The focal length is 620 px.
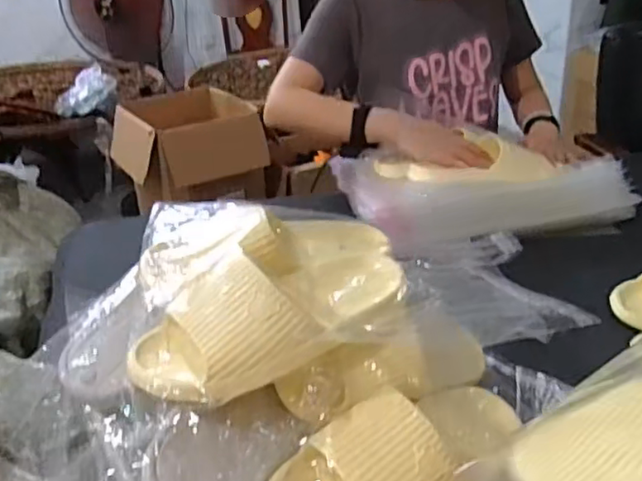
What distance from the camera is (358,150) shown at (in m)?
1.108

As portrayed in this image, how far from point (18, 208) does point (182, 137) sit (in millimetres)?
1201

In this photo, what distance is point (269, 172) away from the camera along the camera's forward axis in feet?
8.413

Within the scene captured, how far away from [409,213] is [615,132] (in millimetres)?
1315

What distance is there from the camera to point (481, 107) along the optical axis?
4.221 feet

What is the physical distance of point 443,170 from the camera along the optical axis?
1.027 metres

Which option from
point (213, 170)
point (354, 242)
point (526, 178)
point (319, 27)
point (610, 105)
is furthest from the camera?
point (213, 170)

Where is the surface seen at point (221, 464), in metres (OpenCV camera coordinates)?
(-0.074, 0.166, 0.461)

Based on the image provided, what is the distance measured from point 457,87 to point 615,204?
41.2 centimetres

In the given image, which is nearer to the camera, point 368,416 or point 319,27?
point 368,416

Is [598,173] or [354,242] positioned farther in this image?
[598,173]

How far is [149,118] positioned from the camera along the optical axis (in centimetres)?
280.6

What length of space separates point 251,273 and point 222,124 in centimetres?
193.5

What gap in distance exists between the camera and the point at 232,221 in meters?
0.574

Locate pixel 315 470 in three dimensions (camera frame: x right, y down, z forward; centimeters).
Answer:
(-0.4, 16.8, 45.4)

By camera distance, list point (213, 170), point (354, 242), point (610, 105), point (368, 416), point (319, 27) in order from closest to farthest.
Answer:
point (368, 416), point (354, 242), point (319, 27), point (610, 105), point (213, 170)

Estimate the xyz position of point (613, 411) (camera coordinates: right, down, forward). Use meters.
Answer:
(0.168, 0.099, 0.359)

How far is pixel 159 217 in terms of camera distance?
2.081ft

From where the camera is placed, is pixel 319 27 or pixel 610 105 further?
pixel 610 105

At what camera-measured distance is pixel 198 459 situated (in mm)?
456

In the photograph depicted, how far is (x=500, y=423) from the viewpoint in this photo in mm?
566

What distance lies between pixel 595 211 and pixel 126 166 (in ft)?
6.814

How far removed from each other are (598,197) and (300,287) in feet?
2.246
